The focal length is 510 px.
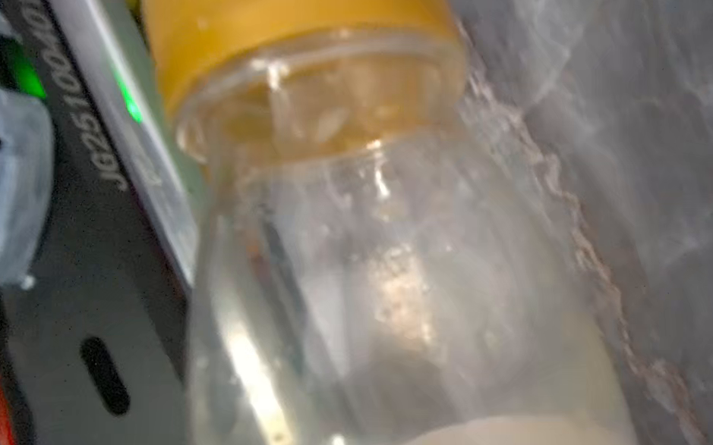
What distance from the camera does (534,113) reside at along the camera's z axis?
8.7cm

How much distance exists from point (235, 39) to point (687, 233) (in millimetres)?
75

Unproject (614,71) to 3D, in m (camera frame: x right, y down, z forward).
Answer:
(0.044, -0.024, 0.082)

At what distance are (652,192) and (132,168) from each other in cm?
9.9

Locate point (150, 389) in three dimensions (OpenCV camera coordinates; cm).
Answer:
(-3.9, 3.1, 10.8)

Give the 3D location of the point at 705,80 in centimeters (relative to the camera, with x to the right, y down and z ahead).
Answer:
(5.8, -2.3, 7.7)

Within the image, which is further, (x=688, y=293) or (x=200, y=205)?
(x=200, y=205)

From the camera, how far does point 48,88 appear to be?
0.113 metres

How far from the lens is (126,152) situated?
11.4 centimetres

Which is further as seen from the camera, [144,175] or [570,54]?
[144,175]

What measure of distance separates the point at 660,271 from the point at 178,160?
9.3 cm

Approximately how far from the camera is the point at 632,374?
0.270ft

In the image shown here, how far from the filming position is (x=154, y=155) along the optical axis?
11.1 cm

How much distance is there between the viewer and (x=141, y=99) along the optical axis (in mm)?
112

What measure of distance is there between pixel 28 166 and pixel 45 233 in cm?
1.2

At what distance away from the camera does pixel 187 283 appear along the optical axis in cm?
11.2

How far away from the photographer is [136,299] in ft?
0.356

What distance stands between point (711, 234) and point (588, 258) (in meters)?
0.021

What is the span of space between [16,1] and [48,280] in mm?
49

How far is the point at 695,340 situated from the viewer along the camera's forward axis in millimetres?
79
